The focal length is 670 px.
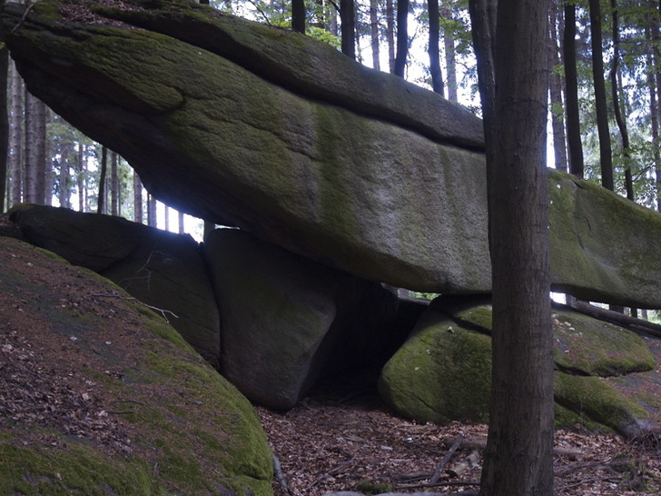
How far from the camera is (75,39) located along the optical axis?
7.84 meters

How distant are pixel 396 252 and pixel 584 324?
293 cm

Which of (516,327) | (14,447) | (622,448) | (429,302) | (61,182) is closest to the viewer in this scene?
(14,447)

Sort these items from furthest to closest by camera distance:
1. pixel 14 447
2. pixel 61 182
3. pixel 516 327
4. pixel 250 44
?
1. pixel 61 182
2. pixel 250 44
3. pixel 516 327
4. pixel 14 447

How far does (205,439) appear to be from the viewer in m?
5.09

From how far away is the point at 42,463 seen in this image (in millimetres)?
3669

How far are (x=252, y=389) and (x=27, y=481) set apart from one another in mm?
5060

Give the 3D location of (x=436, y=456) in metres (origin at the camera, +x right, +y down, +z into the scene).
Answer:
(1.08, 2.12, 6.84)

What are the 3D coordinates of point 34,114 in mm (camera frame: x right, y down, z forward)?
(-7068, -3199, 16089)

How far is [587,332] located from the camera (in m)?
9.19

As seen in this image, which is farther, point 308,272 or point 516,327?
point 308,272

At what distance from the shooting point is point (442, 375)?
8531mm

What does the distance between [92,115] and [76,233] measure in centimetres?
171

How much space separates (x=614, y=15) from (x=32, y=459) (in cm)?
1416

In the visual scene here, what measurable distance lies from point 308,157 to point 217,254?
207 cm

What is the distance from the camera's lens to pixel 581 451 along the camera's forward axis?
22.8 feet

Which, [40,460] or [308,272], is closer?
[40,460]

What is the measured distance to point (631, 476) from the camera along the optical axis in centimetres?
631

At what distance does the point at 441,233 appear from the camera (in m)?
9.26

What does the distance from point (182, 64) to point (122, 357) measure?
3910 millimetres

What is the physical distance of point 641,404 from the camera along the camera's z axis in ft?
25.7

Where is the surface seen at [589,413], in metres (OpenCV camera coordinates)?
(3.06, 1.96, 7.86)

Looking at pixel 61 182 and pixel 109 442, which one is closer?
pixel 109 442
